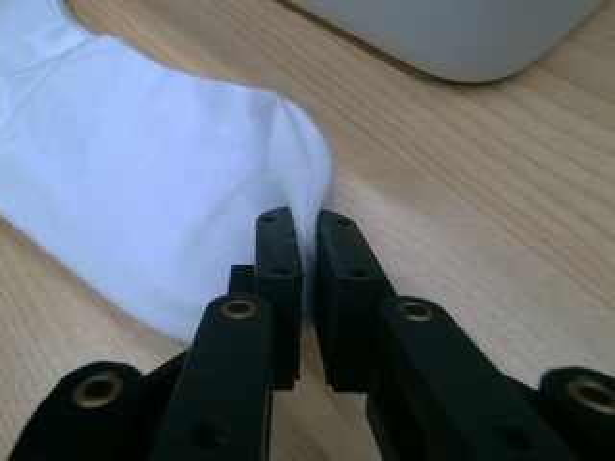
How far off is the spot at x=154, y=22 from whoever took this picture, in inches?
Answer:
7 inches
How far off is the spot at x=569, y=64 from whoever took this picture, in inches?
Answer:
6 inches
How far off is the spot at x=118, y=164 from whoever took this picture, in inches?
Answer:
5 inches
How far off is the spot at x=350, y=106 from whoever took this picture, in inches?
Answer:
6 inches
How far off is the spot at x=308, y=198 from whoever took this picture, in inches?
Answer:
4 inches
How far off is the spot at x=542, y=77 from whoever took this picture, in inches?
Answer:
6 inches
